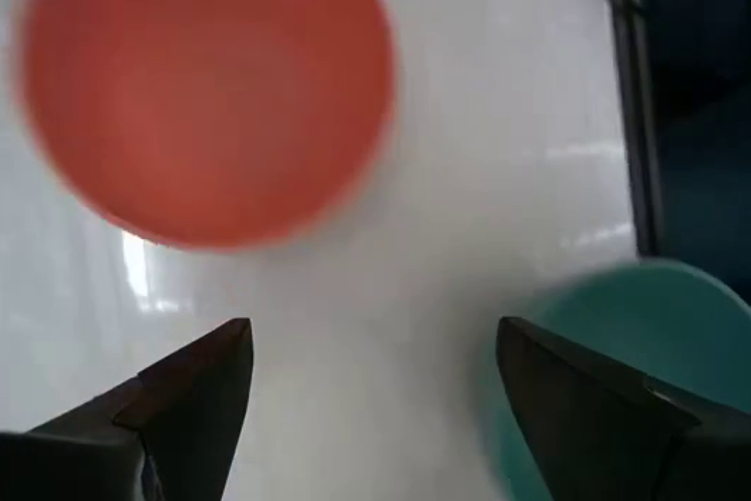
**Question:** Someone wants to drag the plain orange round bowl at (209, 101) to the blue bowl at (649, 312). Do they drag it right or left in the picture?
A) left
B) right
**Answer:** B

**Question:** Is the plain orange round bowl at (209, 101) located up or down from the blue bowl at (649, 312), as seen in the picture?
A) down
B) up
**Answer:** B

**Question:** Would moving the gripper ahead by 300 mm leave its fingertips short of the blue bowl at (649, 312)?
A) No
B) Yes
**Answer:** A

